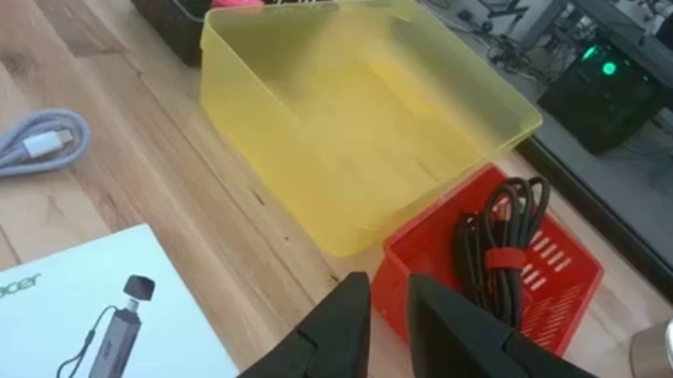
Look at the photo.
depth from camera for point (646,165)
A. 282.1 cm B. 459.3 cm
A.
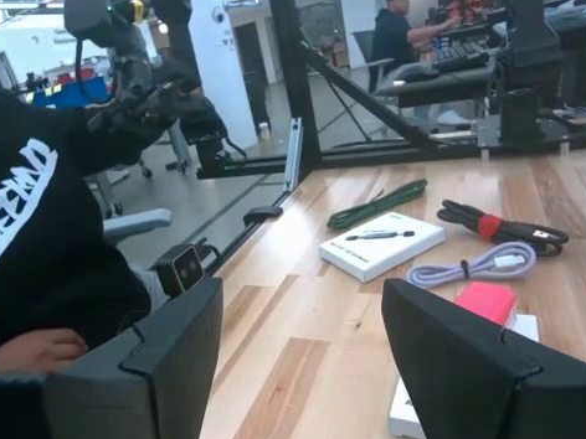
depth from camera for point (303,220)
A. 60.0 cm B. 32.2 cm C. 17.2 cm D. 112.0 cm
A.
